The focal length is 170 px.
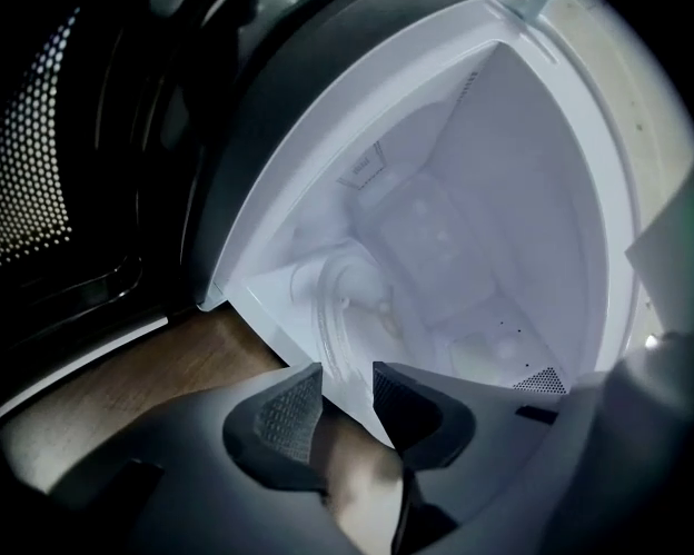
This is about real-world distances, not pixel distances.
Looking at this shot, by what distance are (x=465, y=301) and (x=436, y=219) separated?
0.178 metres

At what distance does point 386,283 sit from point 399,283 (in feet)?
0.181

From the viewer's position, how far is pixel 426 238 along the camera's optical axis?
0.964 ft

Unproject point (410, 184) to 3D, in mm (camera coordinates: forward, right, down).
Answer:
(258, 109, -161)

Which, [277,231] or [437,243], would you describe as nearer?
[277,231]

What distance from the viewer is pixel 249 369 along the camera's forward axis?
0.369ft

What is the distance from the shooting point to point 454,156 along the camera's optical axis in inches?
6.94

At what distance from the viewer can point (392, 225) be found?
0.306m

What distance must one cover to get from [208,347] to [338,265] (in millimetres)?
157

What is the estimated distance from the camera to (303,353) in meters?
0.108

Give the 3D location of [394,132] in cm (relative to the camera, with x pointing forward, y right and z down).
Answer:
(11.8, 4.1, -12.6)

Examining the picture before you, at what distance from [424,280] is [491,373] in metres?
0.204

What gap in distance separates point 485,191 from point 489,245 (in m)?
0.099

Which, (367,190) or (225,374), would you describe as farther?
(367,190)

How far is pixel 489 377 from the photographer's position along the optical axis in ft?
0.549

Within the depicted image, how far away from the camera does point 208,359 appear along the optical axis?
0.307 ft

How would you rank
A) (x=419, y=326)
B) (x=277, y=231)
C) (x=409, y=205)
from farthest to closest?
1. (x=419, y=326)
2. (x=409, y=205)
3. (x=277, y=231)

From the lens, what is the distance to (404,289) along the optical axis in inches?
13.62

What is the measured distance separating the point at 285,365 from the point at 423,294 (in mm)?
298

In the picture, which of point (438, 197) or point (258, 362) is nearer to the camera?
point (258, 362)

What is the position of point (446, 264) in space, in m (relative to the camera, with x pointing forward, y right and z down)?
(0.296, 0.191, -0.026)

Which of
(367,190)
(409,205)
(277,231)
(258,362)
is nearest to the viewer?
(277,231)

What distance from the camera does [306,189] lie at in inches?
2.51
